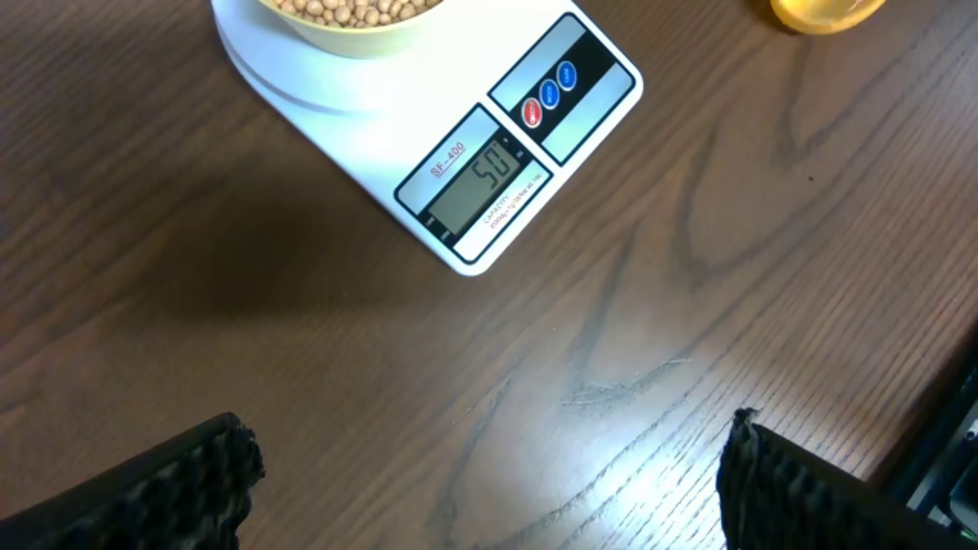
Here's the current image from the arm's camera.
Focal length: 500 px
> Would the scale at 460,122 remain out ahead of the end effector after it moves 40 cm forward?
No.
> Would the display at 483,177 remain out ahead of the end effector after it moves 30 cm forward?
No.
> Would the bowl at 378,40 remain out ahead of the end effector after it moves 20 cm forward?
No.
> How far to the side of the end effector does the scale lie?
Left by 1.7 cm.
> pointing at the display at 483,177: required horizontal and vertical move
Left by 0.5 cm, then up by 0.3 cm.
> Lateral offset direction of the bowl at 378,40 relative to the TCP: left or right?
Left.
